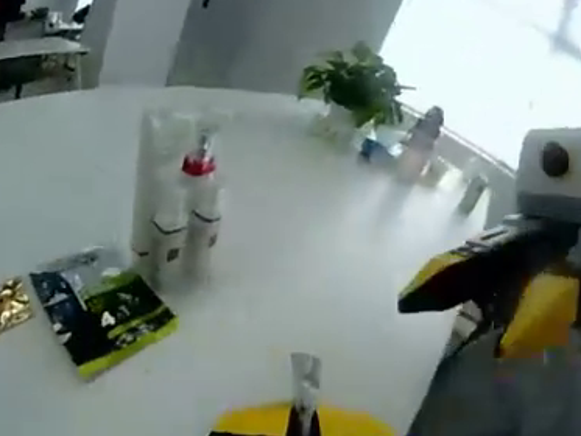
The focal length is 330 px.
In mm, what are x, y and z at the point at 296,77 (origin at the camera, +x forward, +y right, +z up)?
(2616, 41, 1200)

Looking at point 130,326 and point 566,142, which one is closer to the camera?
point 566,142

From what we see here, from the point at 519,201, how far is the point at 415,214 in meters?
0.627

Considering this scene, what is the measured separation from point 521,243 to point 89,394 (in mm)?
339

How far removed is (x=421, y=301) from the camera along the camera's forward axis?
15.0 cm

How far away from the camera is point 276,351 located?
0.318m

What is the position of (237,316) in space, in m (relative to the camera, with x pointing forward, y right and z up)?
(0.340, -0.058, -0.105)

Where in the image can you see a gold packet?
(0, 305)

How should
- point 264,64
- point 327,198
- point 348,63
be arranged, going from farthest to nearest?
point 264,64
point 348,63
point 327,198

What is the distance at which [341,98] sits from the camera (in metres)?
1.050

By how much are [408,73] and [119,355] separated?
8.065 feet

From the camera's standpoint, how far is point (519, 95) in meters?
1.727

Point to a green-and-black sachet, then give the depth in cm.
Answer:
(105,313), 27.5 cm

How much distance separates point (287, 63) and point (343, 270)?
2.564 meters

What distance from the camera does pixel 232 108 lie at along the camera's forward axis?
1.085 metres

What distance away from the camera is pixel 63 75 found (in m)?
2.767

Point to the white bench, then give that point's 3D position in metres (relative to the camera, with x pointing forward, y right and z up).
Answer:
(310, 270), at (0.454, 0.028, -0.073)

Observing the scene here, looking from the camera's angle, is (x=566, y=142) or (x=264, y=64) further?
(x=264, y=64)

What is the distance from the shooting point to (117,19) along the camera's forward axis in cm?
192.4

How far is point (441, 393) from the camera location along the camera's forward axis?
0.321m
